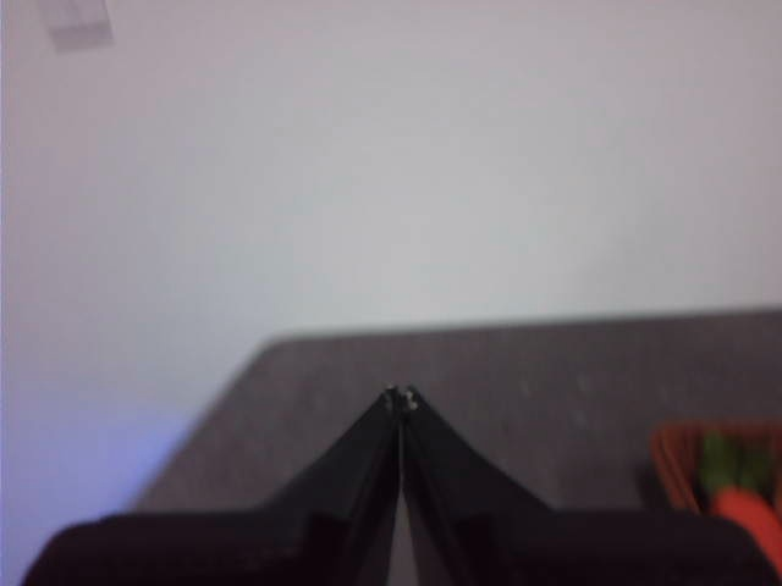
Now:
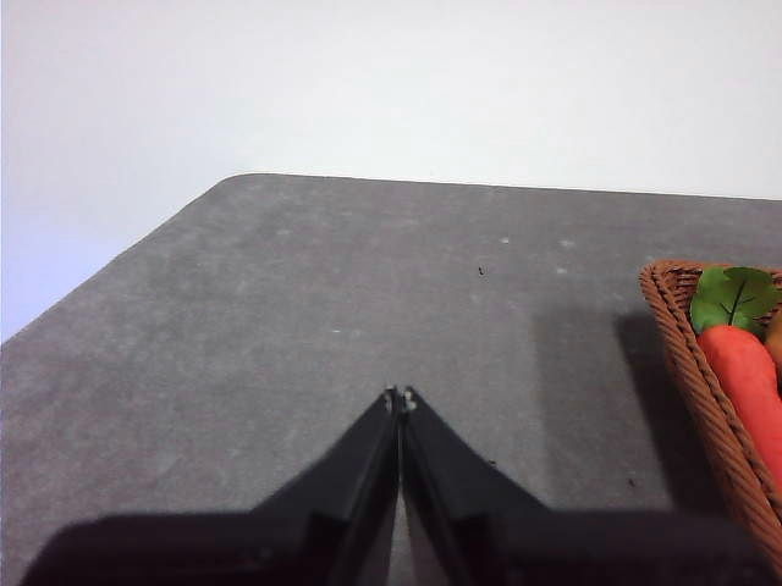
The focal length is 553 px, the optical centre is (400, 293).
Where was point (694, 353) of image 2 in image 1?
hidden
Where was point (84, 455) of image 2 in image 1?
out of view
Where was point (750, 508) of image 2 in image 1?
out of view
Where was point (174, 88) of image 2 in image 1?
[213, 269]
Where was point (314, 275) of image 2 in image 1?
hidden
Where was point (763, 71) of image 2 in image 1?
[741, 202]
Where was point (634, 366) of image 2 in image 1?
hidden
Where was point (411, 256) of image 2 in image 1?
hidden
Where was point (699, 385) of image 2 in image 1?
hidden
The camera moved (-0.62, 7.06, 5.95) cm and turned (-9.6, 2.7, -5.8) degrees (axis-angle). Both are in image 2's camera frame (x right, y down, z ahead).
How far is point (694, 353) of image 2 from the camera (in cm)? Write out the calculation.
Match in image 1: hidden, so can't triangulate
Depth: about 29.1 cm
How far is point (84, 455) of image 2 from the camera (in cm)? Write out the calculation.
Match in image 1: out of view, so can't triangulate
Depth: about 30.3 cm
